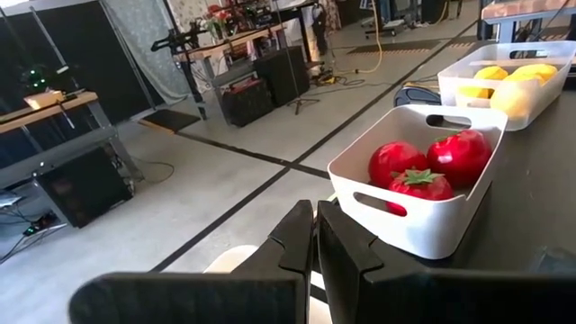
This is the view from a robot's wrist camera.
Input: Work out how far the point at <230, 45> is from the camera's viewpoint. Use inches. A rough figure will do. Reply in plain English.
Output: From the viewpoint of this photo, the point at <230, 45> is 130 in away.
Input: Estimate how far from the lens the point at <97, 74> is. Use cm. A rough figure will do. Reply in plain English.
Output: The distance from the camera to the point at <97, 74> is 387 cm.
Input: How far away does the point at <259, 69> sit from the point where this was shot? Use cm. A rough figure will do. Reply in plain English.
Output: The camera is separated from the point at <259, 69> by 338 cm.
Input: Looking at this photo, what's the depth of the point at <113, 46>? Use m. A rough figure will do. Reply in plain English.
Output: Along the camera's viewing axis, the point at <113, 46> is 3.93 m out.
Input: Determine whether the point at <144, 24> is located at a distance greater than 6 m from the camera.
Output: Nope.
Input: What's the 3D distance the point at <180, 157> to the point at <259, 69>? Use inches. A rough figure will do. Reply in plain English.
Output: Between the point at <180, 157> and the point at <259, 69>, the distance is 53 in.
